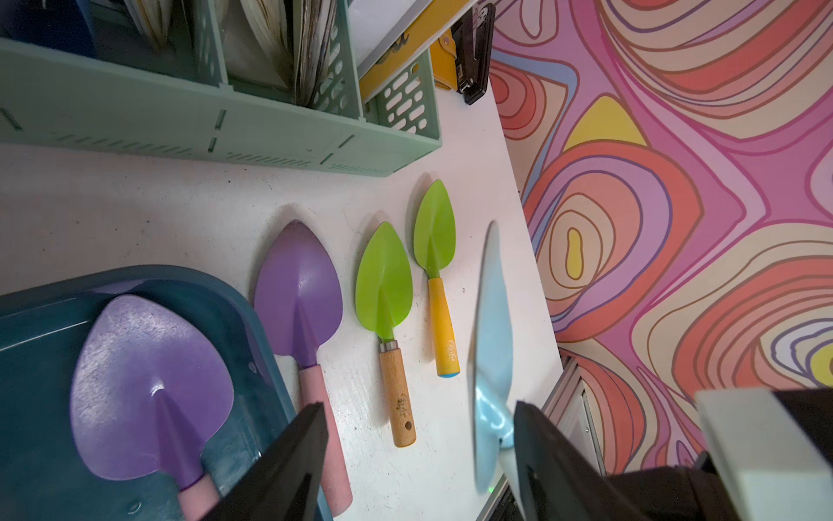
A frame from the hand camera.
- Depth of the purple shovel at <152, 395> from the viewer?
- It's roughly 17.8 centimetres from the lens.
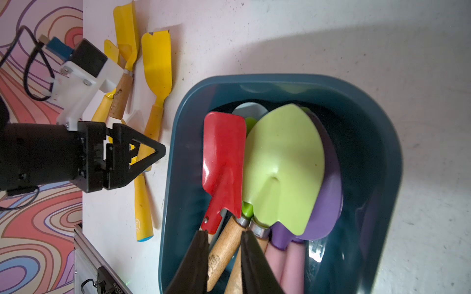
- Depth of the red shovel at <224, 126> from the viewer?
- It's roughly 15.9 centimetres from the lens.
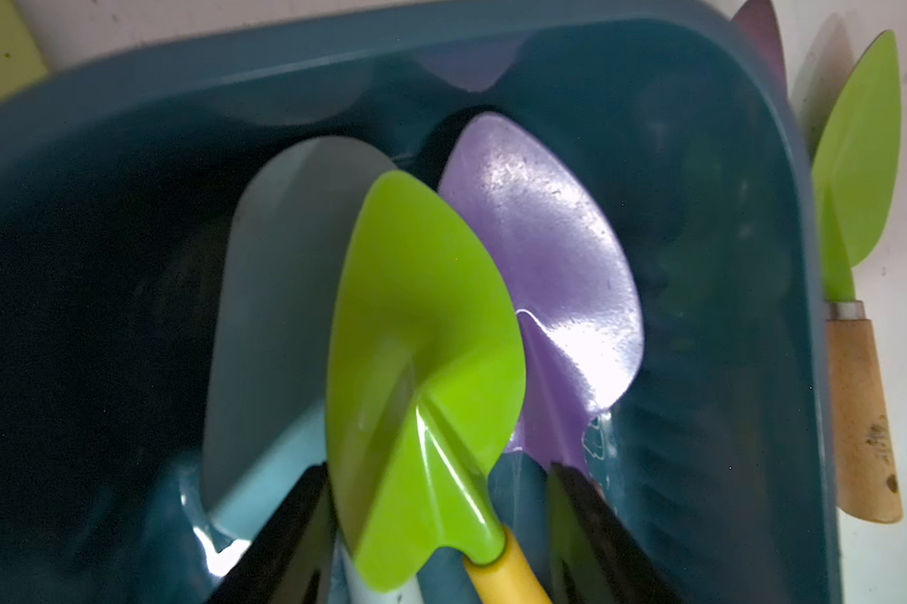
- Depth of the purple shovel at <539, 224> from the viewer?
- It's roughly 13.6 centimetres from the lens.
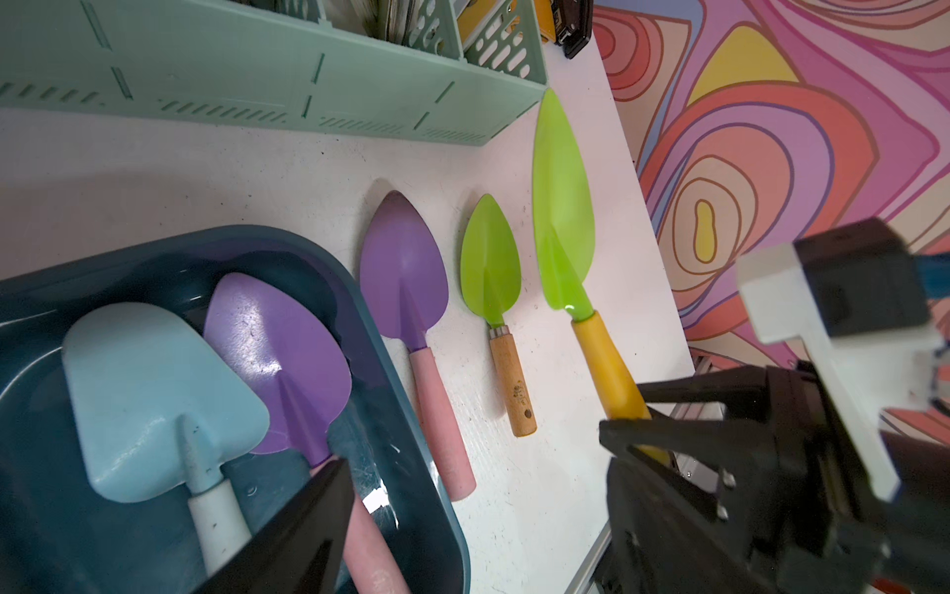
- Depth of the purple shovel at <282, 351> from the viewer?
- It's roughly 20.2 centimetres from the lens.
